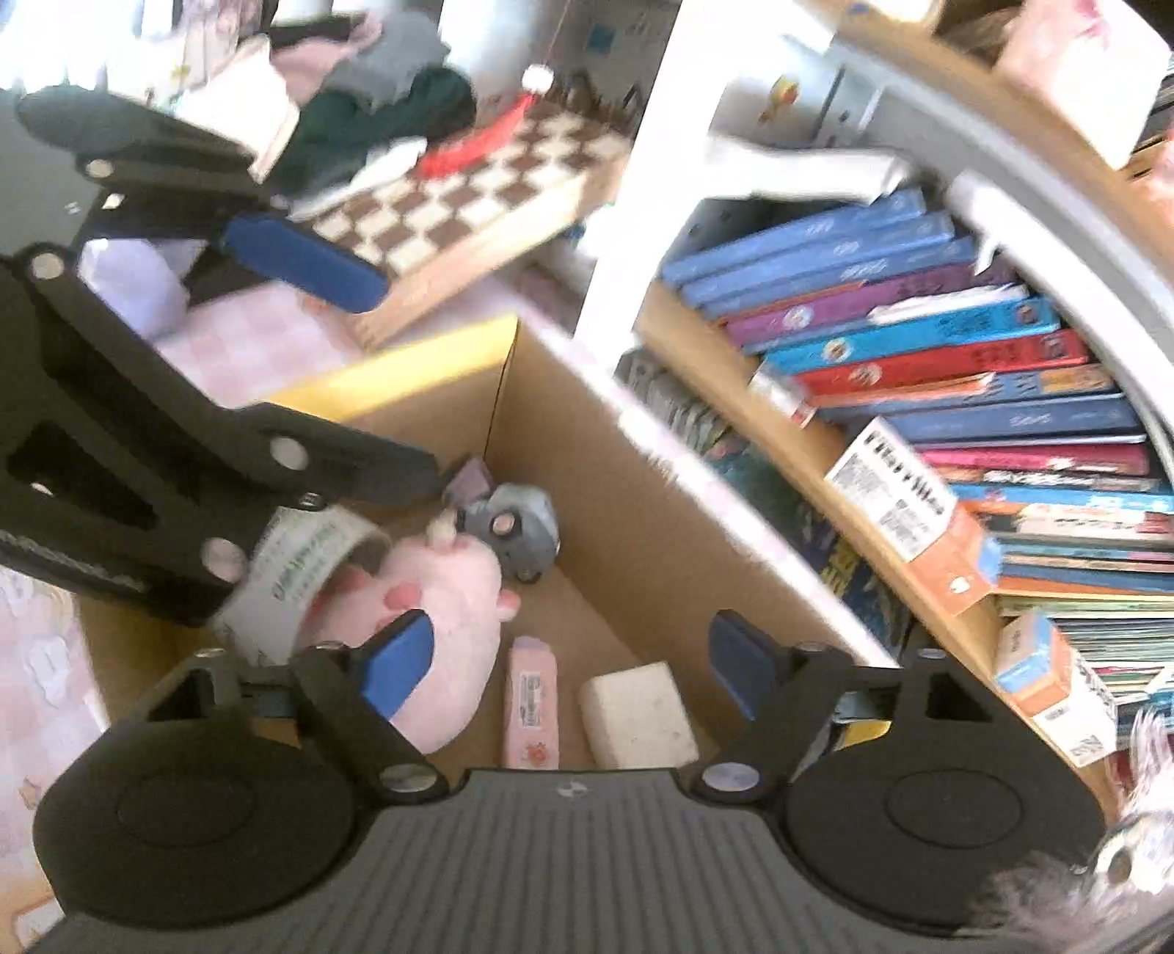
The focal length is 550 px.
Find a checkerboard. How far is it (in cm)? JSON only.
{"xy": [470, 213], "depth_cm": 36.5}
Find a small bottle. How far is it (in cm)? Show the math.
Pixel: (530, 701)
Edges: (505, 703), (558, 703)
Apparent size = 558 − 505 = 53 px
Real size ≈ 2.4 cm
Distance = focal length × real size ÷ apparent size = 550 × 2.4 ÷ 53 = 24.9 cm
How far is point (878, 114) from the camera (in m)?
0.389
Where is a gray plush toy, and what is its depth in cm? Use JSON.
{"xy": [518, 522], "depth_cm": 25.1}
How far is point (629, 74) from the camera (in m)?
0.578
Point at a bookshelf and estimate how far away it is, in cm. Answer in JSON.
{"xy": [742, 368], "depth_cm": 41.2}
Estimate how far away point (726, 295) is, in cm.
42.0
